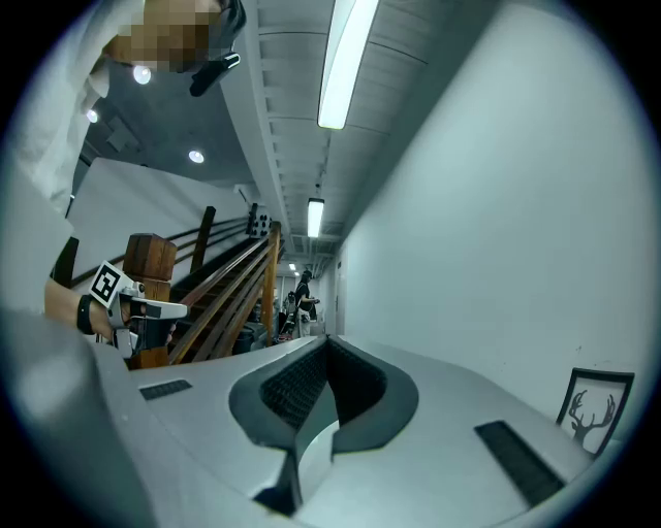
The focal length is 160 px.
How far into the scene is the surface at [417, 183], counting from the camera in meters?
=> 0.85
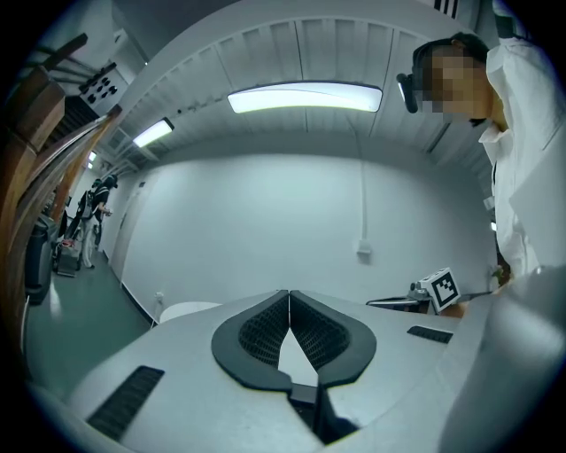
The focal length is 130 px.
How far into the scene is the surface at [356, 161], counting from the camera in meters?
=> 1.12
